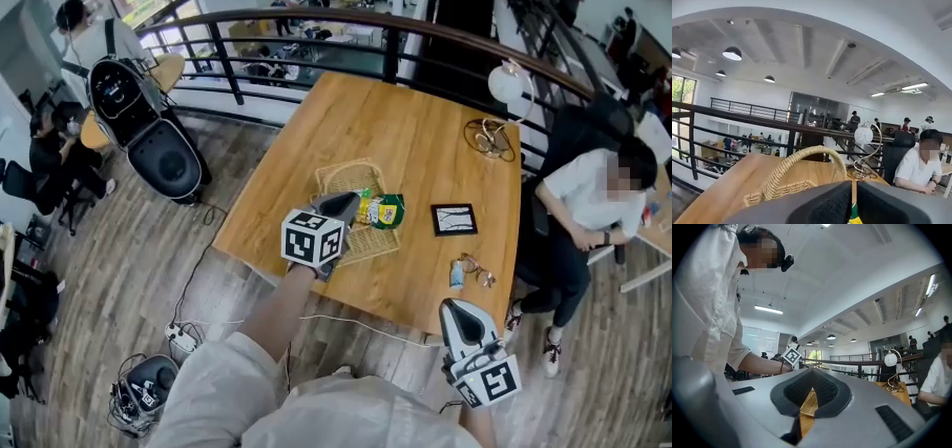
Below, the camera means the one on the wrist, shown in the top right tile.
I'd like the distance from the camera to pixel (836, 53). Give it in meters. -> About 4.233 meters from the camera.
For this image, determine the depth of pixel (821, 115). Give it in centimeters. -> It's roughly 644.2 centimeters from the lens.
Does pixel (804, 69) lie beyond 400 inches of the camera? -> no
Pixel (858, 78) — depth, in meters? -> About 5.169 meters from the camera.
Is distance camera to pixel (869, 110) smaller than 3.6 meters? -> no
